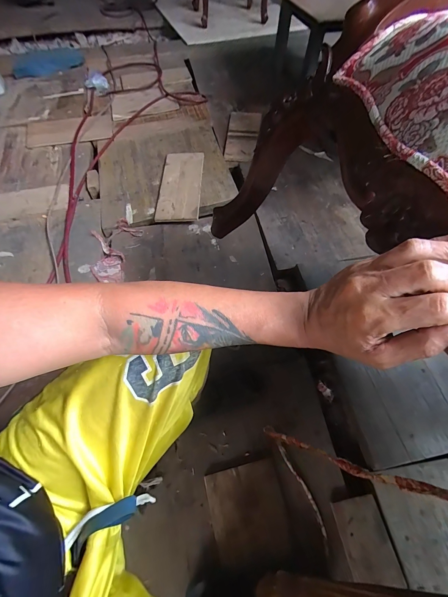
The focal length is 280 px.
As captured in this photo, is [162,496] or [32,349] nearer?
[32,349]

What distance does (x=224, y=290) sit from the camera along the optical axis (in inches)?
11.72

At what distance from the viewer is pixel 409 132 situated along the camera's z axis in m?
0.264

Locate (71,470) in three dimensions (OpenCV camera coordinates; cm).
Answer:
(-18.6, 21.0, 34.0)

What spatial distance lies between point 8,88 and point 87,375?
2.746 m

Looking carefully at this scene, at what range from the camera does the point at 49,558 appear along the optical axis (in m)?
0.292

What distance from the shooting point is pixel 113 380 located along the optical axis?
329mm

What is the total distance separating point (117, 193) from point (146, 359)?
42.99 inches

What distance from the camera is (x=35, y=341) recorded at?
0.741 ft

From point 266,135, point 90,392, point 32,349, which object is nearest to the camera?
point 32,349

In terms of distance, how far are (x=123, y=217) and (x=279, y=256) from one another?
2.099 ft

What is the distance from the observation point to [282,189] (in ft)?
4.006

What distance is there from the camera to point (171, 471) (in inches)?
27.05

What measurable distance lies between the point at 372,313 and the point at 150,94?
2010 mm

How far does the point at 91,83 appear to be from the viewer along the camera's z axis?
1788mm

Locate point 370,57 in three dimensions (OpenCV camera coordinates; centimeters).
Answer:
(18.4, -30.4, 35.0)

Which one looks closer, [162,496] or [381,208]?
[381,208]

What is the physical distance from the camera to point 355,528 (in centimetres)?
59.3

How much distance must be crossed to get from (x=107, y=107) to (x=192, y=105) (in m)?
0.521

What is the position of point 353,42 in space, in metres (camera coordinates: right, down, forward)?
(0.177, -0.351, 0.381)

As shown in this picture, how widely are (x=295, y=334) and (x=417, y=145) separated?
205mm

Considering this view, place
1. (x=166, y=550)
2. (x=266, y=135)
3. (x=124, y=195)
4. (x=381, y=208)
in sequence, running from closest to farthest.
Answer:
(x=381, y=208) → (x=266, y=135) → (x=166, y=550) → (x=124, y=195)
